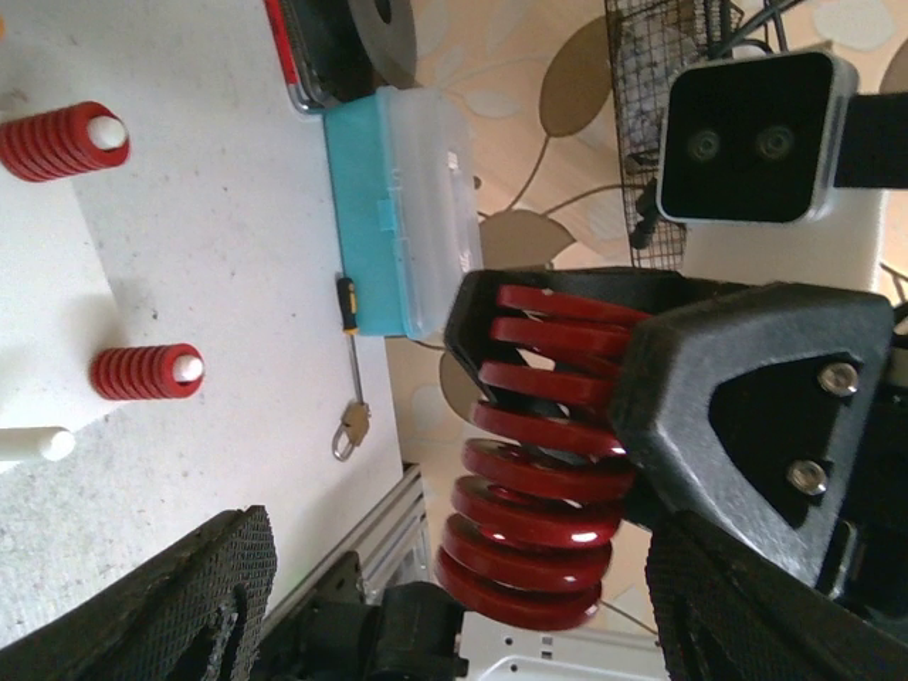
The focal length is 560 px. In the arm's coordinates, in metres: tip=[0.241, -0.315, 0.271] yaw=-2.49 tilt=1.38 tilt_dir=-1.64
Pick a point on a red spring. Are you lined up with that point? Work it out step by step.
Red spring: at (525, 554)
Where the gripper would land if lowered vertically: (467, 541)
Offset right in the picture ≈ -0.005 m (measured parallel to the ground, though from here the point appears right of the landing spot)
Offset up in the picture ≈ -0.002 m
Picture right, in the arm's axes = (cos(yaw), sin(yaw)) = (cos(-2.49), sin(-2.49)) = (-0.795, -0.606)
Picture up, in the arm's axes = (-sin(yaw), cos(yaw)) = (0.606, -0.795)
Move = offset right * picture right + offset up * picture up = -0.005 * (-0.795, -0.606) + (-0.002) * (0.606, -0.795) = (0.003, 0.005) m
Goal = tip + move = (0.241, -0.315) + (0.003, 0.005) = (0.244, -0.310) m
Distance to move = sqrt(0.003^2 + 0.005^2) = 0.006 m
Lined up (within 0.02 m)? 0.006 < 0.02, so yes
